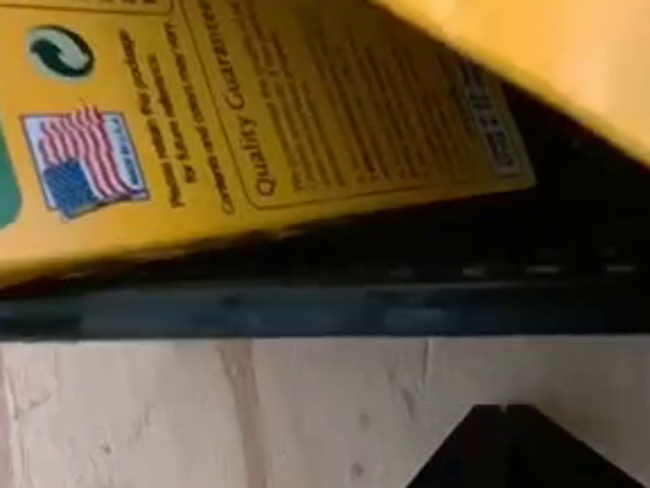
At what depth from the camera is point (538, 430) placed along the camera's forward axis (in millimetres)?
90

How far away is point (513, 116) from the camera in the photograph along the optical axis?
0.103 meters

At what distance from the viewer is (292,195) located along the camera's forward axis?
0.080m

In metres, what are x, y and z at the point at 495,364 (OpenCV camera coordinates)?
(0.026, 0.018, 0.108)

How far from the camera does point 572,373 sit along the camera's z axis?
10.4 cm

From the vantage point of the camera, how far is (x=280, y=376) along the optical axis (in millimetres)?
119

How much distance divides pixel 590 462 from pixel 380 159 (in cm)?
4.3

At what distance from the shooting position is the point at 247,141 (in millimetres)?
79

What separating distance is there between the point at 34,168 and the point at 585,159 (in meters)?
0.072

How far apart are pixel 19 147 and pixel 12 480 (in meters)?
0.087

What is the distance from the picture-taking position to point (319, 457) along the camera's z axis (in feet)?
0.378

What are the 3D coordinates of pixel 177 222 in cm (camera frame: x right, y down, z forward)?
(-1.4, -0.2, 7.2)

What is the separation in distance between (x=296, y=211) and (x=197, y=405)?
5.6 centimetres

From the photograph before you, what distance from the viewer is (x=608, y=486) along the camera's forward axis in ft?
0.235

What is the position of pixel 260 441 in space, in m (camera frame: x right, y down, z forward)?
(-0.010, 0.032, 0.119)

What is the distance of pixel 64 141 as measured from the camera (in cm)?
6.9

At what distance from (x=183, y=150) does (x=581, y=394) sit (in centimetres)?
6.6
